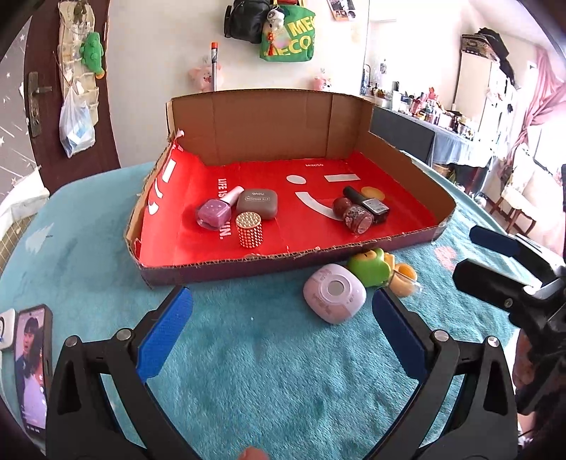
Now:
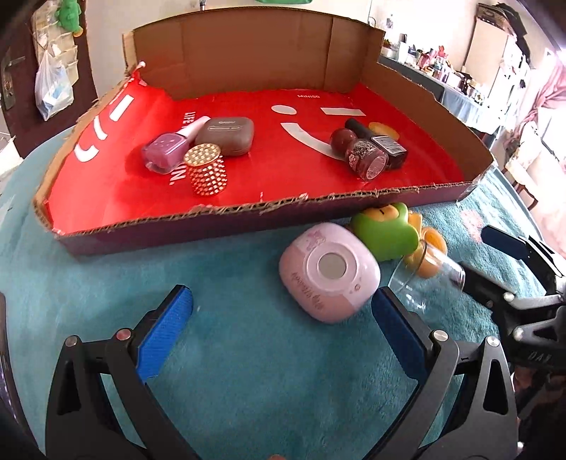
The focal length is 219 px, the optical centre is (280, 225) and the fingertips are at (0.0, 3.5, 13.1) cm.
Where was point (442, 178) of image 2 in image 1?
[418, 225]
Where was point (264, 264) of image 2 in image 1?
[293, 290]
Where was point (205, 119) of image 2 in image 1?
[240, 189]
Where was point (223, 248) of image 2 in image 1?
[266, 281]
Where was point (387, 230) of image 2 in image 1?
[369, 266]
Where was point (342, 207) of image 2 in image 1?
[340, 254]
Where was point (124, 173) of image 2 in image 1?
[182, 226]
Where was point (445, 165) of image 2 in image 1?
[420, 215]
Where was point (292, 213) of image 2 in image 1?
[311, 258]
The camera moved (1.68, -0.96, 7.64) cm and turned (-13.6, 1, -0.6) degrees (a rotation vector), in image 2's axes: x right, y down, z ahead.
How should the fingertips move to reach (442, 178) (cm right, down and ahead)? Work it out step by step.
Match in image 1: (418, 225)
Lens distortion: too large to triangulate
Estimated depth: about 18.7 cm
Right of the camera: about 17.7 cm
Down from the camera: about -5.2 cm
From the fingertips = (right, down, depth) - fingertips = (17.7, -5.2, 18.7) - (0.0, 3.5, 13.1) = (17.7, -8.7, 5.6) cm
Between the fingers? no
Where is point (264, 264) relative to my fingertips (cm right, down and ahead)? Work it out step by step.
Match in image 1: (293, 290)
Lens distortion: too large to triangulate
Estimated depth: about 12.7 cm
Right of the camera = (x - centre x) * depth / focal length = (264 - 280) * 12.7 / 219 = -0.9 cm
Down from the camera = (y - centre y) * depth / focal length = (264 - 225) * 12.7 / 219 = 2.3 cm
From the fingertips = (right, down, depth) - fingertips = (-0.9, 2.3, 12.7) - (0.0, 3.5, 13.1) = (-0.9, -1.2, -0.4) cm
Between the fingers? maybe
